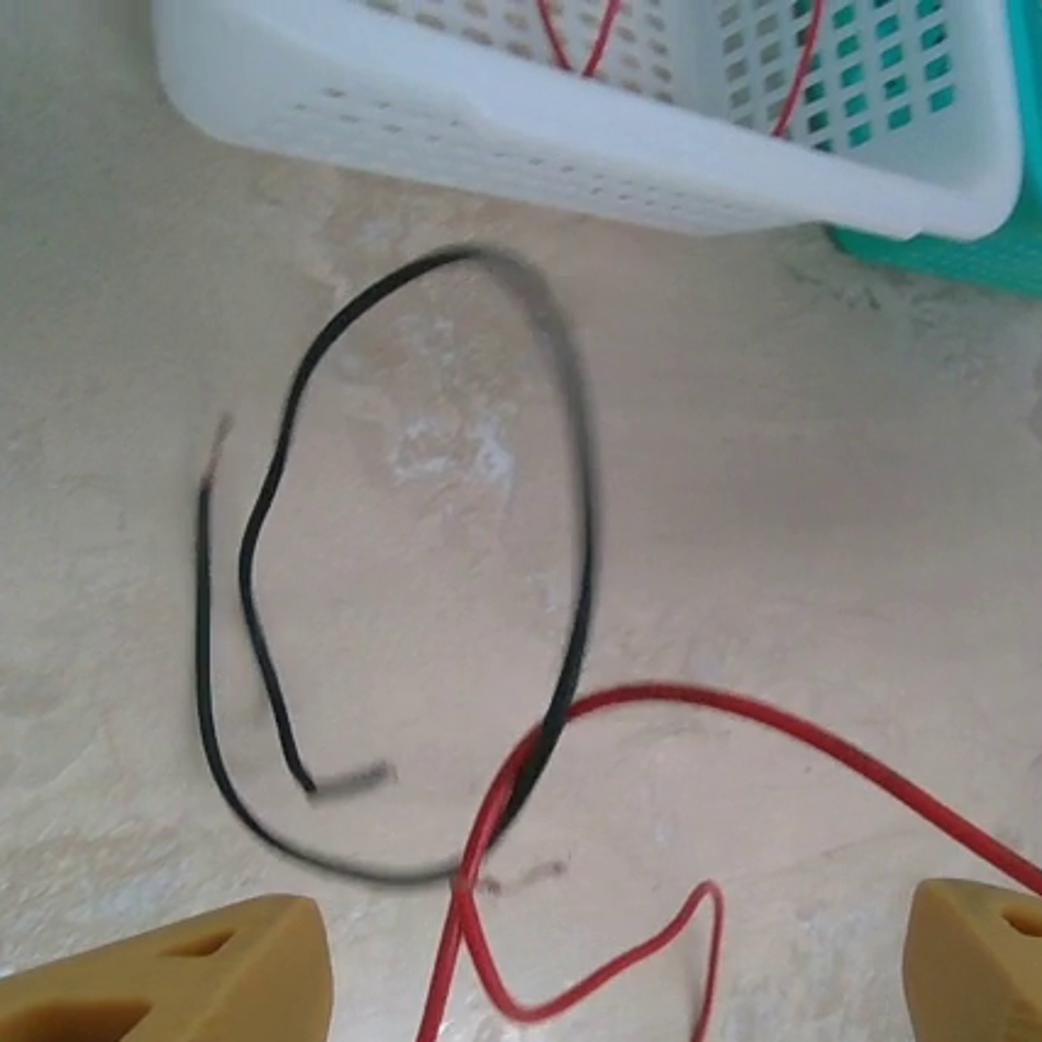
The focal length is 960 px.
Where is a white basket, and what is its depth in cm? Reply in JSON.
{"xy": [440, 91], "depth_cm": 16.9}
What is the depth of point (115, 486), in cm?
22.5
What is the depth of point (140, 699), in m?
0.223
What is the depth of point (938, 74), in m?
0.304
